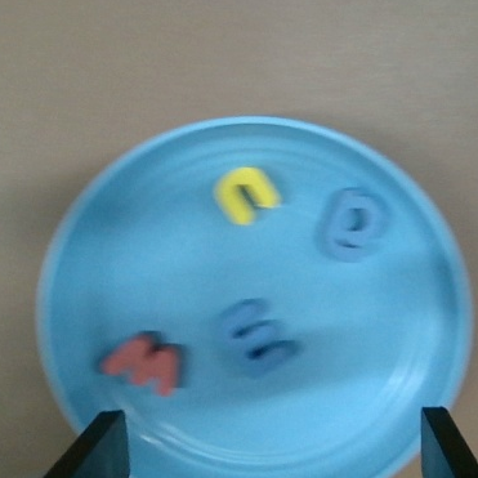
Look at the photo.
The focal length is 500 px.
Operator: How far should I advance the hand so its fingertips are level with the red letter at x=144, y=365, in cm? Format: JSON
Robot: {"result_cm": 8.3}
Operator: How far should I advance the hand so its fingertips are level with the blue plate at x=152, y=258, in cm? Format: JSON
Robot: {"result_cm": 8.4}
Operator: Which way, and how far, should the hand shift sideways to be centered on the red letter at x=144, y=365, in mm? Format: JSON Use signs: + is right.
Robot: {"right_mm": -70}
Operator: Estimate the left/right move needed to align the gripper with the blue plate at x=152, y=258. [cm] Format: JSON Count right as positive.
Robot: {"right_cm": -6.4}
